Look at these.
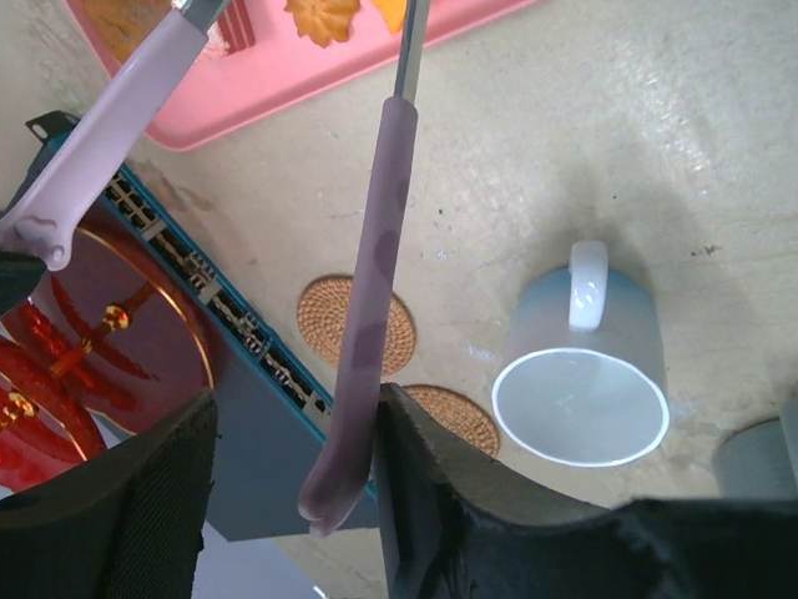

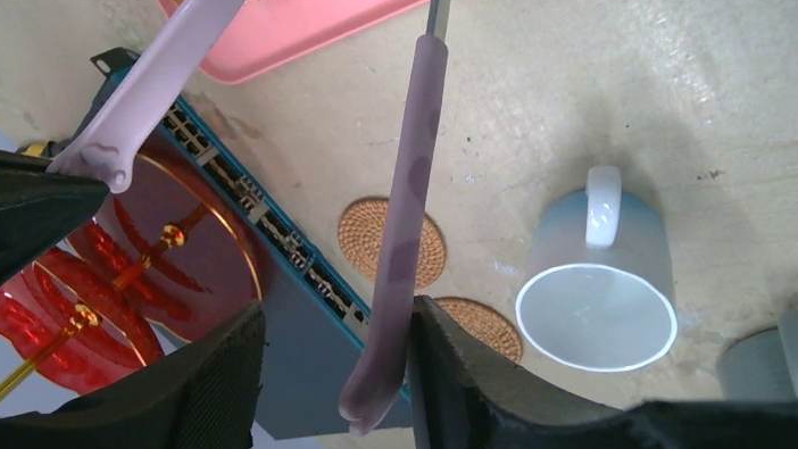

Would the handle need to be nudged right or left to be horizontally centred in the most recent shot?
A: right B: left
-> B: left
